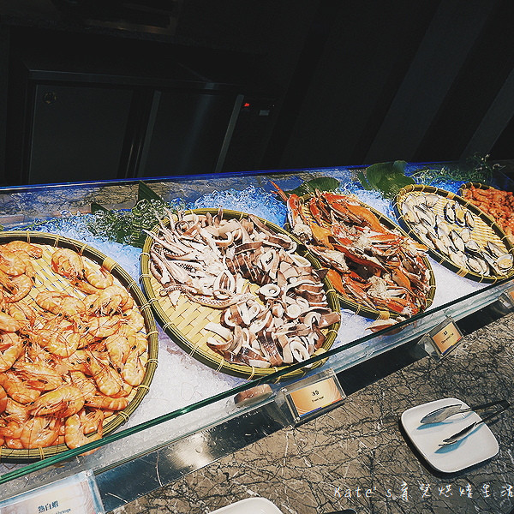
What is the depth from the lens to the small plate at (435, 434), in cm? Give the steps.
Edge pixels: (429, 402), (472, 466)
Real size across the line of sight ≈ 14.8 cm
Apparent size = √((472 − 429)² + (466 − 402)²) = 77 px
Focal length ≈ 480 px
Depth = focal length × real size ÷ apparent size = 480 × 14.8 ÷ 77 = 92.3 cm
